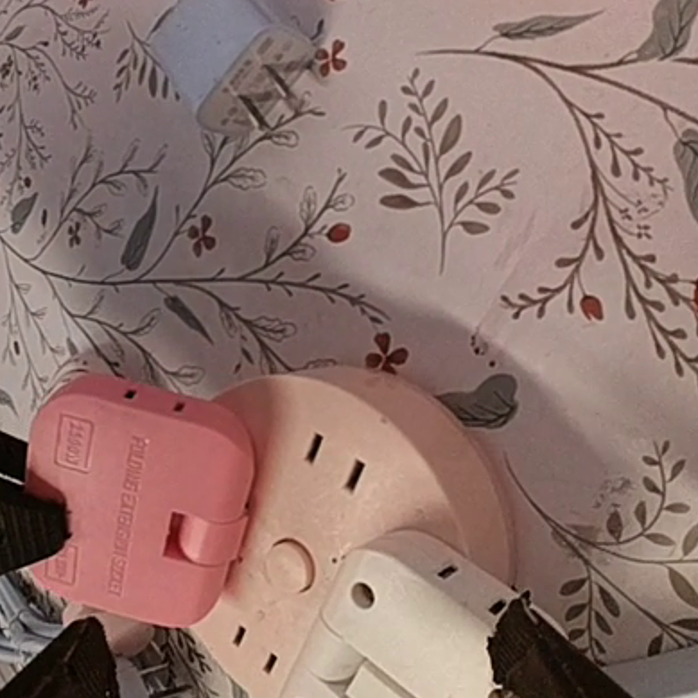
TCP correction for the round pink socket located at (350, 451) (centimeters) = 1.1 to the right; 0.6 up
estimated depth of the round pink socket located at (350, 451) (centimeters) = 13.6
